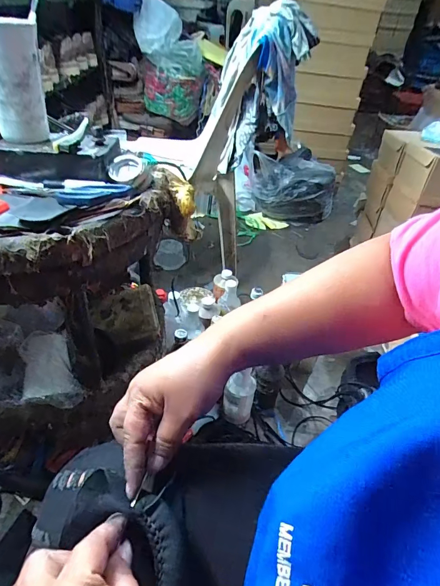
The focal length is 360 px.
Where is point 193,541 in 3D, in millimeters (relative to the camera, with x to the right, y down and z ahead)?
(-22, 206, 296)

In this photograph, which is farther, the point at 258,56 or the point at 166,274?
the point at 166,274

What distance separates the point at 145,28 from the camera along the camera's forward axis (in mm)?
1511

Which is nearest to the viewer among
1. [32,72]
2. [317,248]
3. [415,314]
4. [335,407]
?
[415,314]

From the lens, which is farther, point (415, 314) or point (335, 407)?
point (335, 407)

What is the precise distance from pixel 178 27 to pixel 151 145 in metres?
0.75

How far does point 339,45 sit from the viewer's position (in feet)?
4.96

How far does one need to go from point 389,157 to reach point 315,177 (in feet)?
1.59

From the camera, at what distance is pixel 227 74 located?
0.92 m

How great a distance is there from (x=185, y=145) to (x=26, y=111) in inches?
31.01

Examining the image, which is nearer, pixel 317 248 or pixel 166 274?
pixel 166 274

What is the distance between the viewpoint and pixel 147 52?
1530 millimetres

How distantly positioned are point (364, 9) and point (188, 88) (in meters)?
0.81

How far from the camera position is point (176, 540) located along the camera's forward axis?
264 mm

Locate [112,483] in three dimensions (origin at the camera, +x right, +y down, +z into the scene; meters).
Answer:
(-0.084, 0.150, 0.282)

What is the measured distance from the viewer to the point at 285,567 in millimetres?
160

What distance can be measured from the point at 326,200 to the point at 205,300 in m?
0.97

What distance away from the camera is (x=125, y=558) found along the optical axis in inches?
9.38

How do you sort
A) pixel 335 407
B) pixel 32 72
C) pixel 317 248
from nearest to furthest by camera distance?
pixel 32 72 → pixel 335 407 → pixel 317 248

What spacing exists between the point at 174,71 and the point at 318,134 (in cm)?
71.8

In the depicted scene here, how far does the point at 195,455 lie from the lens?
335 millimetres

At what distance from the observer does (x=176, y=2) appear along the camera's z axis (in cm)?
225.0

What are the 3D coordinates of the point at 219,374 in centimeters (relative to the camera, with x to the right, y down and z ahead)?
(-0.1, 6.8, 29.7)
